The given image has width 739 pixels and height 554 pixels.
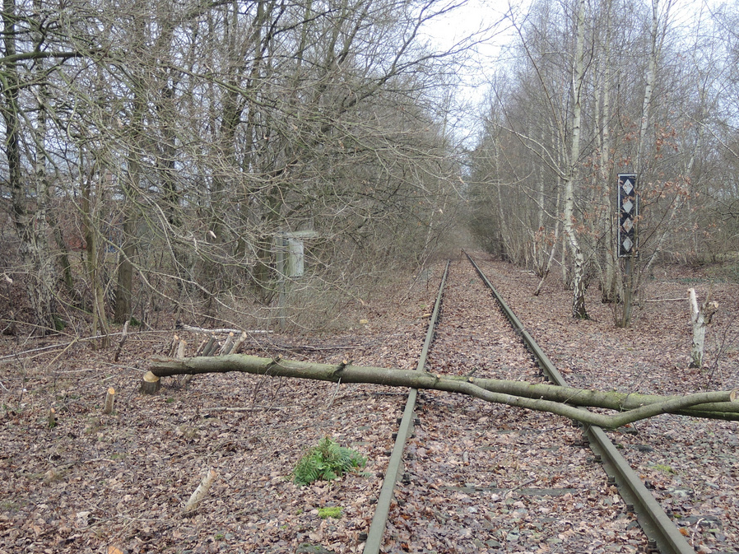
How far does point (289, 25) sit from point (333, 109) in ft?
15.9

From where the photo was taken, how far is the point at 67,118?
244 inches

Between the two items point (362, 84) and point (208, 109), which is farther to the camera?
point (362, 84)

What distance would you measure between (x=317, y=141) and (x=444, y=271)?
21.5 metres

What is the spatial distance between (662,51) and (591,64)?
2183 mm

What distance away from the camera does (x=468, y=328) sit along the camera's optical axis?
47.0 ft

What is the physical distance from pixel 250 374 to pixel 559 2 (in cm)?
1329

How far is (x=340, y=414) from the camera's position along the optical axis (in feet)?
25.4

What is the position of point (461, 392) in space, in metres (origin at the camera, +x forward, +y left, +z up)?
(7.71, -1.01, -1.28)

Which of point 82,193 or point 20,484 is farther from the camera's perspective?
point 82,193

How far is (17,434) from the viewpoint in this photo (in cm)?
745

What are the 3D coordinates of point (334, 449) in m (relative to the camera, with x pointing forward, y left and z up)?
(5.92, 0.31, -1.48)

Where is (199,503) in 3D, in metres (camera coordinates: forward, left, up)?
(5.55, 1.40, -1.84)

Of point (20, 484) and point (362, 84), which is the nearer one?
point (20, 484)

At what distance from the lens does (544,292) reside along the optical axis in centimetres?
2299

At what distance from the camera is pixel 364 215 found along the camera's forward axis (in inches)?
642

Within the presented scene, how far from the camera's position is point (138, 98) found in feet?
21.8

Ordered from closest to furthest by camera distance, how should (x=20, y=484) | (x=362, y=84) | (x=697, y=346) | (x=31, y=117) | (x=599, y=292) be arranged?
(x=20, y=484) → (x=31, y=117) → (x=697, y=346) → (x=362, y=84) → (x=599, y=292)

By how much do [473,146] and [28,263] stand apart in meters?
24.3

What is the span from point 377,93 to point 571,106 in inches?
210

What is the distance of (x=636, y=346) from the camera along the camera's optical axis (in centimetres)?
1195

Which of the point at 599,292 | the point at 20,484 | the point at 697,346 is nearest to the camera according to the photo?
the point at 20,484

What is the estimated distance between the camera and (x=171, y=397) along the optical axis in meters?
8.77
